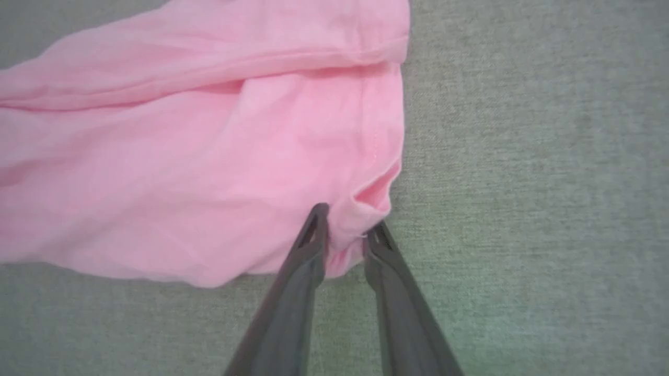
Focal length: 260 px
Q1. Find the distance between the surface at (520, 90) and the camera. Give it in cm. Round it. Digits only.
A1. 11

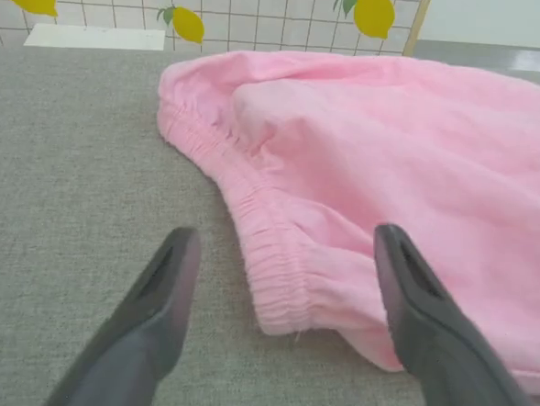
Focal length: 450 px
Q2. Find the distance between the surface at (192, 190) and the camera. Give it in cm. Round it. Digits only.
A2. 22

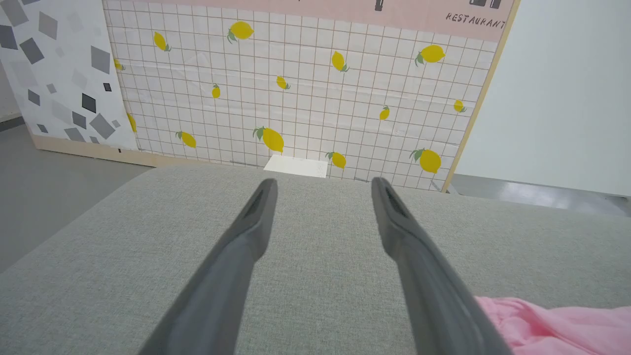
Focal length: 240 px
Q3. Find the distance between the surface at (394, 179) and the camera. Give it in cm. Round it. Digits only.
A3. 94

